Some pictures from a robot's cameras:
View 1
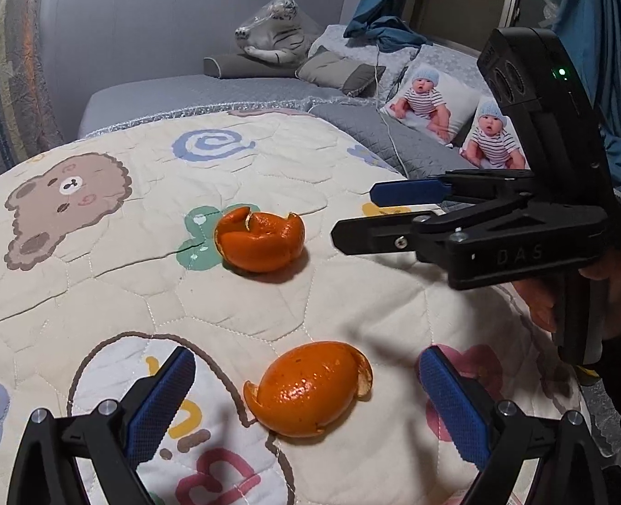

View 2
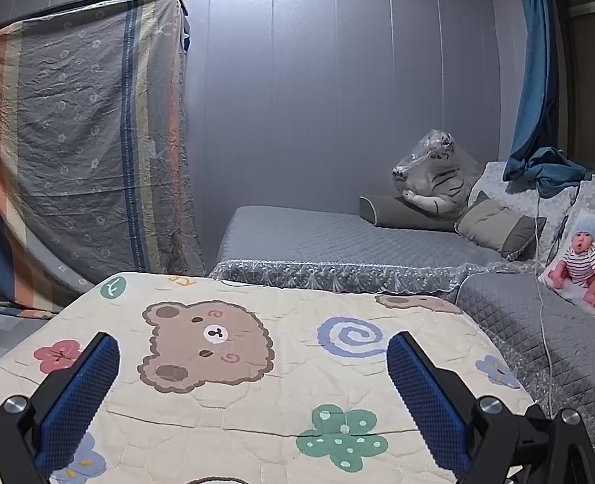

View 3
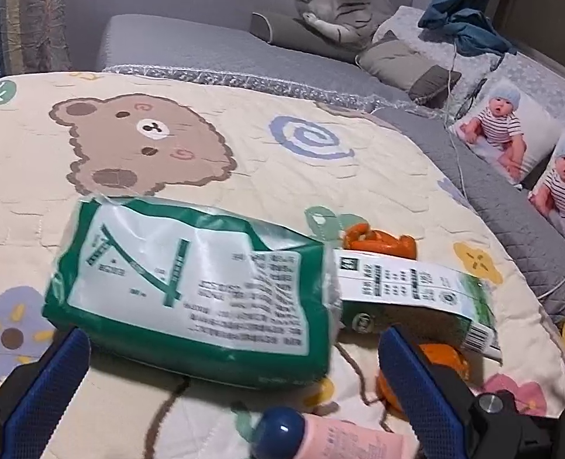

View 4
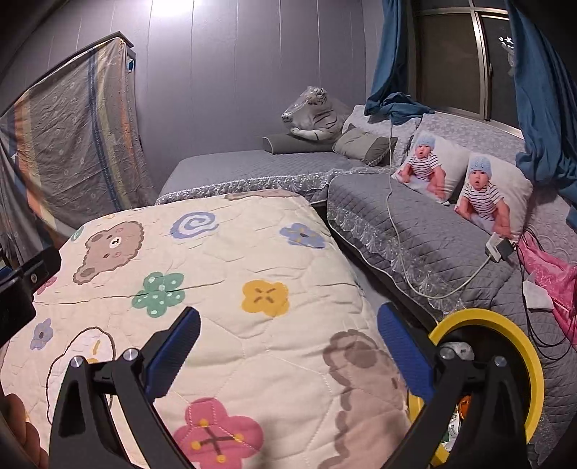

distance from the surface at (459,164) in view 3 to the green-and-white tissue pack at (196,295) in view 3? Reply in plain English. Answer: Between the surface at (459,164) in view 3 and the green-and-white tissue pack at (196,295) in view 3, the distance is 106.3 centimetres.
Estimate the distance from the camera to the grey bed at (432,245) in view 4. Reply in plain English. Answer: The grey bed at (432,245) in view 4 has a depth from the camera of 62.0 centimetres.
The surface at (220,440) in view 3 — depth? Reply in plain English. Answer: The distance between the camera and the surface at (220,440) in view 3 comes out to 16.3 centimetres.
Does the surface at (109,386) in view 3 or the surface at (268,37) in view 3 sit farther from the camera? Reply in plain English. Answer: Comparing the surface at (268,37) in view 3 and the surface at (109,386) in view 3, the more distant object is the surface at (268,37) in view 3.
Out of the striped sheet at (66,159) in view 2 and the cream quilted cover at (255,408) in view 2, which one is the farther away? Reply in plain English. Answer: Between the cream quilted cover at (255,408) in view 2 and the striped sheet at (66,159) in view 2, the one that lies farther from the camera is the striped sheet.
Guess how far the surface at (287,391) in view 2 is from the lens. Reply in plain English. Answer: Looking through the camera, the surface at (287,391) in view 2 is about 36.7 centimetres away.
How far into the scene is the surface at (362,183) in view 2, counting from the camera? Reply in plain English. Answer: The image puts the surface at (362,183) in view 2 at a depth of 209.4 centimetres.
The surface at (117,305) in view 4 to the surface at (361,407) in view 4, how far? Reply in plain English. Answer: As the crow flies, the surface at (117,305) in view 4 to the surface at (361,407) in view 4 is 35.2 centimetres.
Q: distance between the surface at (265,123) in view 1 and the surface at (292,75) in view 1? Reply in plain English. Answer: The estimated distance from the surface at (292,75) in view 1 to the surface at (265,123) in view 1 is 158.4 centimetres.
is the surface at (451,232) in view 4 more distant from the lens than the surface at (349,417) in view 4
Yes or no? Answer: yes
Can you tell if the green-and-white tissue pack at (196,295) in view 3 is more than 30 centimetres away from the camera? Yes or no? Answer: no
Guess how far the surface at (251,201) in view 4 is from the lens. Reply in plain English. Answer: From the lens, the surface at (251,201) in view 4 is about 50.7 centimetres away.
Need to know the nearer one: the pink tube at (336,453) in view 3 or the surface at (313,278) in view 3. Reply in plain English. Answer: Of the pink tube at (336,453) in view 3 and the surface at (313,278) in view 3, the shallower in depth is the pink tube at (336,453) in view 3.
